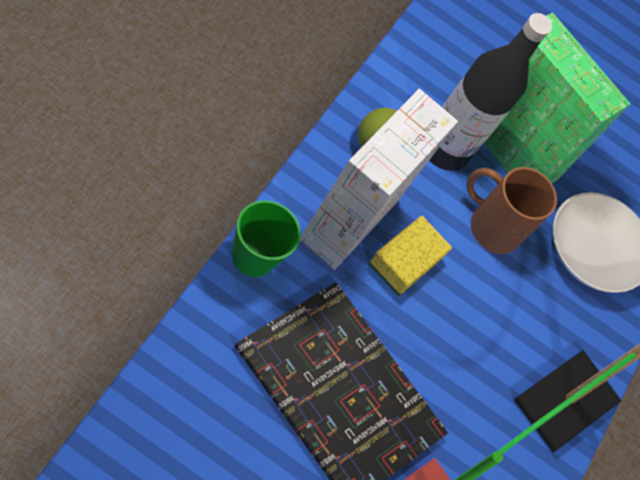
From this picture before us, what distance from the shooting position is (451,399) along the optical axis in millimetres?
1564

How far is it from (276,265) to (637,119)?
67.3 centimetres

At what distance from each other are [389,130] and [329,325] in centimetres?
26.4

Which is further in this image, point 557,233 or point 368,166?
point 557,233

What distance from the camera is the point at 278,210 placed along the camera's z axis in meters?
1.527

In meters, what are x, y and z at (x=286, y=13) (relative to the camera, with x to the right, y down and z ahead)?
(-0.077, -0.519, 2.805)

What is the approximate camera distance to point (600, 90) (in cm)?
158.1

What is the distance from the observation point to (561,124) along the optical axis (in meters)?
1.618

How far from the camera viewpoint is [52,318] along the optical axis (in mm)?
2318

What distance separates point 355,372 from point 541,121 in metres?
0.428

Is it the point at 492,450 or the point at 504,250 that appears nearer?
the point at 492,450

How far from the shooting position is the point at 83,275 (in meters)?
2.375

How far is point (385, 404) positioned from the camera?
1.520 metres

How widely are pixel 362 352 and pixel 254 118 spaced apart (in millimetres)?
1198

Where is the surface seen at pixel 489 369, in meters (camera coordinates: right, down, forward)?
(0.221, 0.169, 1.600)

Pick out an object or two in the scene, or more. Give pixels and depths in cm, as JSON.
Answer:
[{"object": "cup", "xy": [264, 237], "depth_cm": 157.3}, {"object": "sponge", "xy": [410, 255], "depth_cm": 159.6}]

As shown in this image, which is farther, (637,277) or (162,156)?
(162,156)

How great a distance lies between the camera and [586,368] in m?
1.627
